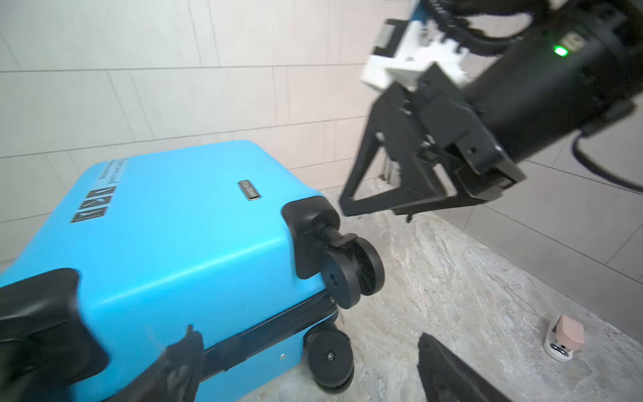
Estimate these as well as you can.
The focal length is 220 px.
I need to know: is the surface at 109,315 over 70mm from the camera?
yes
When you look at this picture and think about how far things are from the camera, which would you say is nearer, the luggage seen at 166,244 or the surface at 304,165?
the luggage seen at 166,244
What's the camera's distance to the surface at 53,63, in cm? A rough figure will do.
about 41cm
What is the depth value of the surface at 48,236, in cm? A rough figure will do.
about 21cm
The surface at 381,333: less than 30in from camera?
yes
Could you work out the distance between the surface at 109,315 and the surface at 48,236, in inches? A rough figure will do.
about 5in
